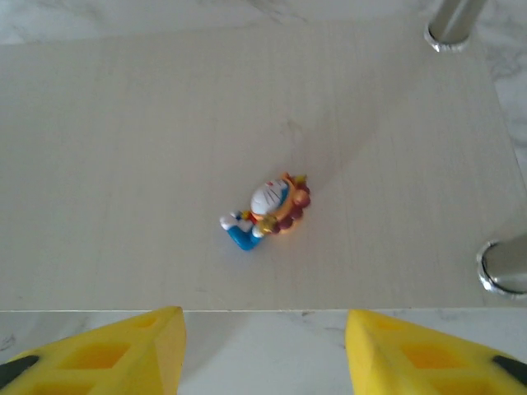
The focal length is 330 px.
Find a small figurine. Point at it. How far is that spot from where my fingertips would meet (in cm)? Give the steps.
Where the fingertips would meet: at (265, 325), depth ≈ 9.3 cm
Small figurine: at (278, 202), depth ≈ 16.4 cm
Ahead = object depth - fingertip depth = 16.4 - 9.3 = 7.1 cm
Right of the fingertips ≈ 0.7 cm
Down from the fingertips ≈ -3.5 cm
Total distance = √(ahead² + right² + down²) = √(7.1² + 0.7² + (-3.5)²) = 7.9 cm
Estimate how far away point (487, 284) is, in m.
0.165
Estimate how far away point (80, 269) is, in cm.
18.6
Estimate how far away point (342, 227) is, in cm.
18.1
